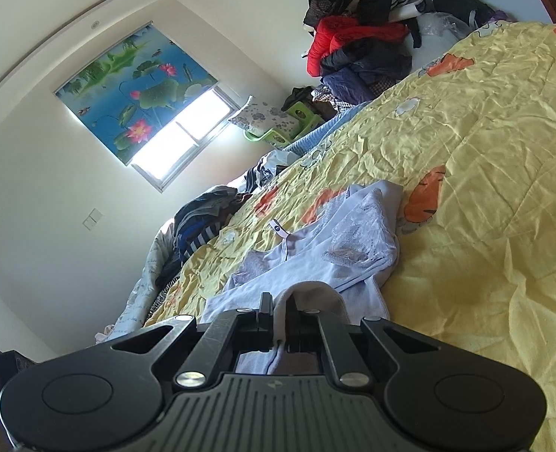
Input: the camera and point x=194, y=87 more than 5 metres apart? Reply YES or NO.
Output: NO.
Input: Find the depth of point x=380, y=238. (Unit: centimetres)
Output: 25.0
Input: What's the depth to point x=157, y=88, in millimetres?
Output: 2240
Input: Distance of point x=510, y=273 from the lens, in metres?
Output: 0.141
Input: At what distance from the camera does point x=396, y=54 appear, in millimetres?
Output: 1221
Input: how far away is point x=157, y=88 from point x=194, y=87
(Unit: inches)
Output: 14.5
